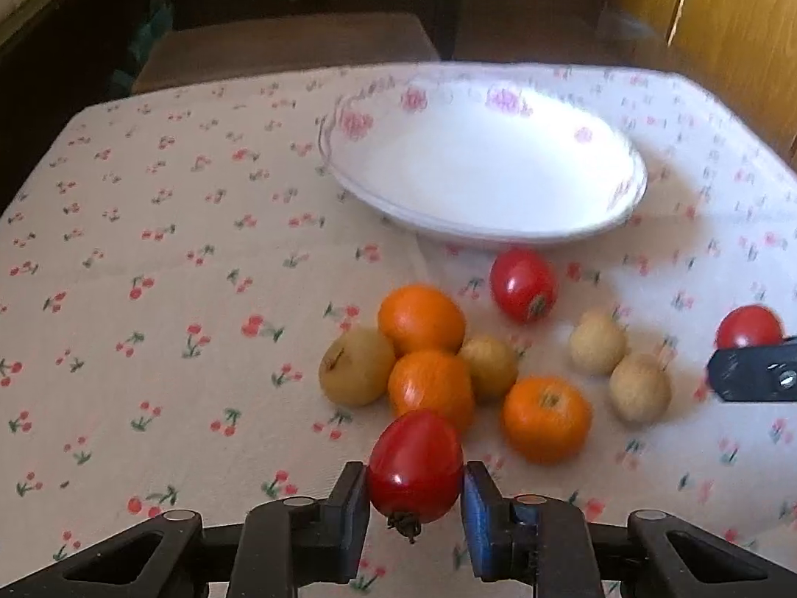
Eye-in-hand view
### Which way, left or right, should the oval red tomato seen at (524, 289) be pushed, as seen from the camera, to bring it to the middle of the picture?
left

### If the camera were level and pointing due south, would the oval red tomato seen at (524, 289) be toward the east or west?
west

